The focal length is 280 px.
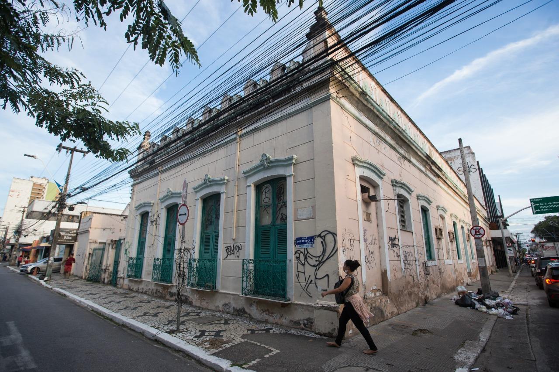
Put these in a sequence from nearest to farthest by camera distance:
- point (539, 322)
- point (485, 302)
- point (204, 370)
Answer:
point (204, 370) → point (539, 322) → point (485, 302)

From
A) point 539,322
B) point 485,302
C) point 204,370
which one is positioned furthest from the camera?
point 485,302

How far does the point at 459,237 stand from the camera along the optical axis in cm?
1541

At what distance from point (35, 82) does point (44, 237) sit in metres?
39.9

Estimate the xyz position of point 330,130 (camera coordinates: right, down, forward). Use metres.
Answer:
(1.15, -1.25, 6.22)

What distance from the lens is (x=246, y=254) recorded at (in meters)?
7.16

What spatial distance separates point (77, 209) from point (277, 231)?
44248 millimetres

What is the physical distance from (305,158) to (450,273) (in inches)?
398

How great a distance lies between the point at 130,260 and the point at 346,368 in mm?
11018

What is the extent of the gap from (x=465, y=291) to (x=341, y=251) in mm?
6729

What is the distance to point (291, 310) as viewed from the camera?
593cm

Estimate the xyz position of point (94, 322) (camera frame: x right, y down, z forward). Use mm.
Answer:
(-4485, 3315, 6707)

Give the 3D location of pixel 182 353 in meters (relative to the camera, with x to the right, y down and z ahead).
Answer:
(-1.63, 2.81, 4.63)

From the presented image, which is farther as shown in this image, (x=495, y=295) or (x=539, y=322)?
(x=495, y=295)

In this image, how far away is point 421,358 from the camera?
438 cm

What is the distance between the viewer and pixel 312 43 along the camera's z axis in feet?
22.9

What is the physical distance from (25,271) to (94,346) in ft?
76.9

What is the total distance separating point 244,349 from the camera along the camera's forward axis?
463cm

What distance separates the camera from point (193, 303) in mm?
8508

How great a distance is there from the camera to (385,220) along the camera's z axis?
7.74m

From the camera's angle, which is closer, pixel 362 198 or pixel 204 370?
pixel 204 370

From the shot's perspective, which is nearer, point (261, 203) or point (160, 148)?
point (261, 203)

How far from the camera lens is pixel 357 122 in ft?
24.6
